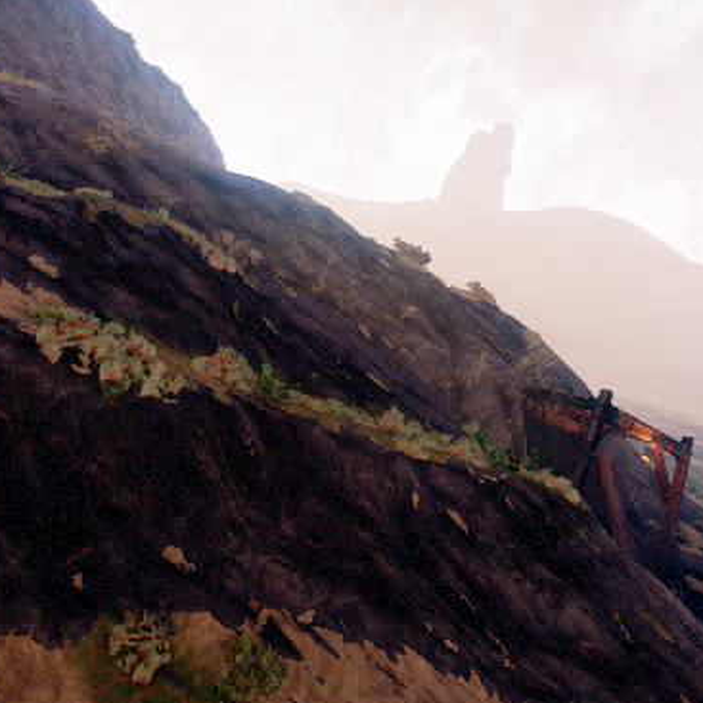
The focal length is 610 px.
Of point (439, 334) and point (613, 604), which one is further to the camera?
point (439, 334)

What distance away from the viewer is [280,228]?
51.3ft

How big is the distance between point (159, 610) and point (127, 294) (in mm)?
5190

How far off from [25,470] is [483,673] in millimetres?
5110

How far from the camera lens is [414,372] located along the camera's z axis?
47.5 feet

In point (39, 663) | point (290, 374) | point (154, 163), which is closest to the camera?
point (39, 663)

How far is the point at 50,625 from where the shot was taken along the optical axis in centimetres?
452

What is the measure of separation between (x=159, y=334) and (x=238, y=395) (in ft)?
6.34

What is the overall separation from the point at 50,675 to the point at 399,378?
993 centimetres

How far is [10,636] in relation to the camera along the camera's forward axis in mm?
4239

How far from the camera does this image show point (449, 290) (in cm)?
2165

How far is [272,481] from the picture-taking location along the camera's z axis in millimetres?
7122

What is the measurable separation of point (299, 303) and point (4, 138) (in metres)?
7.29

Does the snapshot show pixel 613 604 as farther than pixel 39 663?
Yes

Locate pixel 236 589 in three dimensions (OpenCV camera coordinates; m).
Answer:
(-1.12, 2.22, 5.86)

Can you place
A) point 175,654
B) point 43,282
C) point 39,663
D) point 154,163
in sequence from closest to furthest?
point 39,663 < point 175,654 < point 43,282 < point 154,163

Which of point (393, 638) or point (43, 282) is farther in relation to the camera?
point (43, 282)

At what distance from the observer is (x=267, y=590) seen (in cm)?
606

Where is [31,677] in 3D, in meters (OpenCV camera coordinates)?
(-2.21, 2.23, 4.09)

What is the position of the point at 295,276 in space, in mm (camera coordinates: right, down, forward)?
(-1414, -1847, 14809)

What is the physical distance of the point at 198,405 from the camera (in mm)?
7075

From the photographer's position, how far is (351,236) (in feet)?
59.0

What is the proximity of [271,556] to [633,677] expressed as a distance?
484cm
